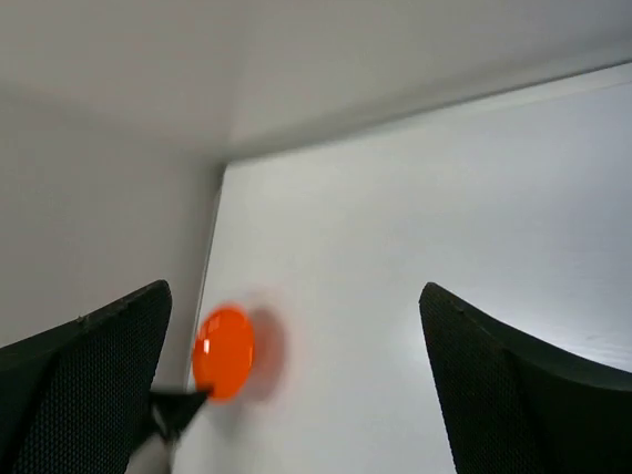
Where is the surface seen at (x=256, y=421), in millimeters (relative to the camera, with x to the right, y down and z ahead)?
(-95, 295, 694)

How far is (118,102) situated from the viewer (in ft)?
2.343

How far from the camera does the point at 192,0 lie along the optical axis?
0.426m

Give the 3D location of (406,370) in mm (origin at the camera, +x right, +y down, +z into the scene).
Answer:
(108, 160, 522)

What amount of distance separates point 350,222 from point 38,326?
1.849ft

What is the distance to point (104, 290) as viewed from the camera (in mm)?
809

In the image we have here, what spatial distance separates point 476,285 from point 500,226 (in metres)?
0.070

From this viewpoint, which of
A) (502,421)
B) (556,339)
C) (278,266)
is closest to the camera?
(502,421)

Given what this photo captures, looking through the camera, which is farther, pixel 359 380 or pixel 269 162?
pixel 269 162

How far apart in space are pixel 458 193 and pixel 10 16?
1.857 feet

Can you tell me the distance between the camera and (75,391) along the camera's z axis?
89 millimetres

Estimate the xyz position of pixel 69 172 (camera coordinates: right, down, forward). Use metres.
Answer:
(-0.439, -0.115, 0.763)

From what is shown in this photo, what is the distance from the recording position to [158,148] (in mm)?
876

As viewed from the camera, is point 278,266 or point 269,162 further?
point 269,162

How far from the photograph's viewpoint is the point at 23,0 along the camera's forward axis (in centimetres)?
46.2

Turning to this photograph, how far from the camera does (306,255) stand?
688 millimetres

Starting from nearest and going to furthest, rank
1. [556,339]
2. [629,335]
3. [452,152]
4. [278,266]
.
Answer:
1. [629,335]
2. [556,339]
3. [452,152]
4. [278,266]

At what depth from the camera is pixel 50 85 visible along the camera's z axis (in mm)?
682

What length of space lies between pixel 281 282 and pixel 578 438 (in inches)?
26.33

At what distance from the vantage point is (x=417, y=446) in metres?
0.492

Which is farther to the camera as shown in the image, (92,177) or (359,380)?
(92,177)

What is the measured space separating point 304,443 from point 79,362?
1.930ft

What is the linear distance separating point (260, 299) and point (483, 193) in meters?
0.417
